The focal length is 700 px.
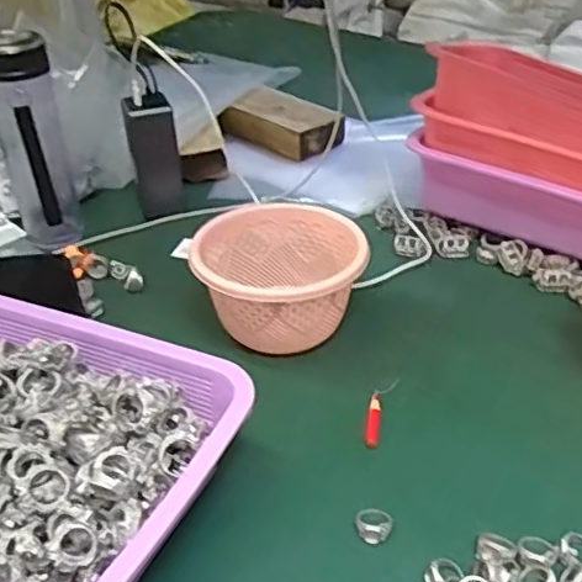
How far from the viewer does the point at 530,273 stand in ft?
2.297

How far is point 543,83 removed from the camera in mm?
743

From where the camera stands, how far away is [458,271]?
0.723 metres

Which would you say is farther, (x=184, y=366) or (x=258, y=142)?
(x=258, y=142)

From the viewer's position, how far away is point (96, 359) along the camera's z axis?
514 millimetres

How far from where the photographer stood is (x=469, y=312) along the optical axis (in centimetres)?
66.4

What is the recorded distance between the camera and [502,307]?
66.7cm

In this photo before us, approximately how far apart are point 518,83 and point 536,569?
19.75 inches

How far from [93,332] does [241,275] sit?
0.681 ft

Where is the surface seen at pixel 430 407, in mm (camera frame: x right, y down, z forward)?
(112, 94, 552)

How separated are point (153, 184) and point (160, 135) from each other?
0.060 metres

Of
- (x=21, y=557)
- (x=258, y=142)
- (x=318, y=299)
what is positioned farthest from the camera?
(x=258, y=142)

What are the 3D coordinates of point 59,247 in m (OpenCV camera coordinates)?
(-0.258, -0.047, 0.793)

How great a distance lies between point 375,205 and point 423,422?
0.355 m

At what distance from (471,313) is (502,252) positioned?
0.316 ft

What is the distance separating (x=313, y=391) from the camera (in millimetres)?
563

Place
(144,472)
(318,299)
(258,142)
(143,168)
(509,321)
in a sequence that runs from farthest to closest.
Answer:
(258,142) → (143,168) → (509,321) → (318,299) → (144,472)

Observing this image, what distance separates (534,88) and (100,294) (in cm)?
49.2

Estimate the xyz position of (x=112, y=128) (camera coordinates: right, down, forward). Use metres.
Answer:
(-0.226, -0.204, 0.914)

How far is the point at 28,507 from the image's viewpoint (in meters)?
0.402

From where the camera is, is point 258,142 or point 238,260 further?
point 258,142

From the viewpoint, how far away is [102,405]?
473 mm

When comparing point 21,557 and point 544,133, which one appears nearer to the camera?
point 21,557
